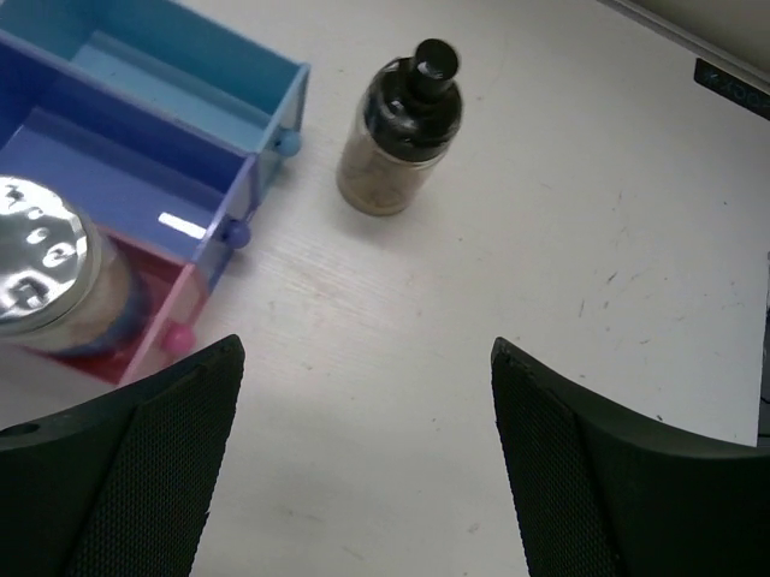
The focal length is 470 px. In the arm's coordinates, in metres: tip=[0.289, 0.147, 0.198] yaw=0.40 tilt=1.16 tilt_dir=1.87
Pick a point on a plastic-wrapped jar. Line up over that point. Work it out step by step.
Plastic-wrapped jar: pixel (73, 301)
Where the gripper would land: (316, 388)
Offset right in the picture ≈ -0.102 m
Offset up in the picture ≈ 0.019 m
Picture right, in the arm's axes = (cos(yaw), sin(yaw)) = (cos(0.40), sin(0.40)) = (0.921, 0.389)
Picture up, in the arm's axes = (-sin(yaw), cos(yaw)) = (-0.389, 0.921)
Move = offset right × picture right + offset up × picture up = -0.102 × (0.921, 0.389) + 0.019 × (-0.389, 0.921) = (-0.101, -0.022) m
Goal = tip + move = (0.289, 0.147) + (-0.101, -0.022) = (0.188, 0.125) m
Distance to move = √((-0.101)² + (-0.022)²) = 0.103 m
Lined up before moving (within 0.02 m)? 0.103 ≥ 0.02, so no
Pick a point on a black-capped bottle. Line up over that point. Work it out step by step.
Black-capped bottle: pixel (404, 129)
Where the gripper would land: (316, 388)
Offset right in the picture ≈ 0.034 m
Offset up in the picture ≈ 0.137 m
Picture right, in the arm's axes = (cos(yaw), sin(yaw)) = (cos(0.40), sin(0.40)) = (0.921, 0.389)
Picture up, in the arm's axes = (-sin(yaw), cos(yaw)) = (-0.389, 0.921)
Move = offset right × picture right + offset up × picture up = 0.034 × (0.921, 0.389) + 0.137 × (-0.389, 0.921) = (-0.022, 0.139) m
Goal = tip + move = (0.289, 0.147) + (-0.022, 0.139) = (0.267, 0.286) m
Distance to move = √((-0.022)² + 0.139²) = 0.141 m
Lined up before moving (within 0.02 m)? 0.141 ≥ 0.02, so no
